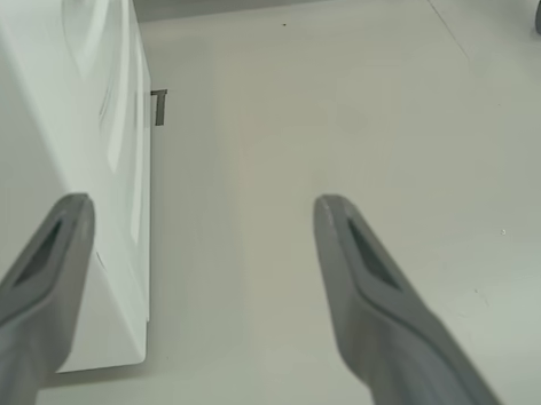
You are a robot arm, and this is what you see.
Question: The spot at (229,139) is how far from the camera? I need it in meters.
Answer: I'd estimate 0.710 m.

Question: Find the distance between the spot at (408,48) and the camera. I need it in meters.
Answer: 0.834 m.

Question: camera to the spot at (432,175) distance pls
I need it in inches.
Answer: 25.8 in, roughly.

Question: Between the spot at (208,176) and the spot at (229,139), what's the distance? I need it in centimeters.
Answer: It comes to 7.1 cm.

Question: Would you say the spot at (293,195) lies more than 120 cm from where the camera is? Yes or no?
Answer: no

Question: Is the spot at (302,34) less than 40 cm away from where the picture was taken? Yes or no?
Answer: no

